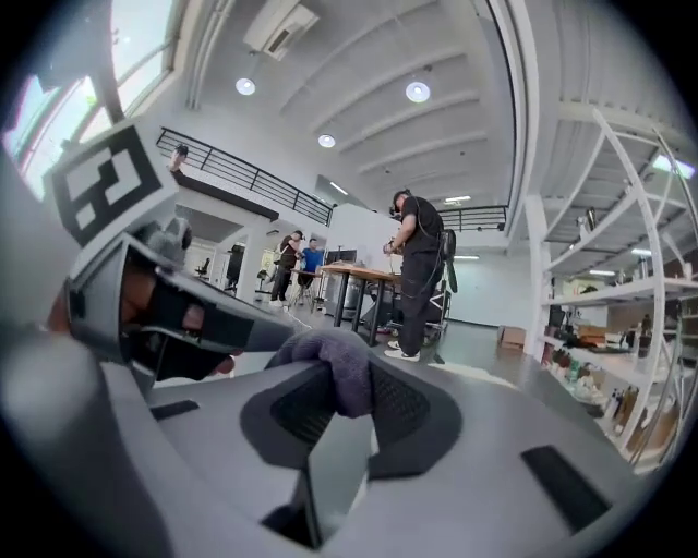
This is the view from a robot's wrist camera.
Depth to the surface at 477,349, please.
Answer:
Around 176 cm.
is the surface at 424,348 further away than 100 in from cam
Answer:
No.
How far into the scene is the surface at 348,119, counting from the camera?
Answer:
Around 435 cm.
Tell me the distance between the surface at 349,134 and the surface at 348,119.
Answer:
Around 62 cm.
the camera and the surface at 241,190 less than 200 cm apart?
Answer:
No.
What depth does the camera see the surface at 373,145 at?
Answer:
Around 526 cm.
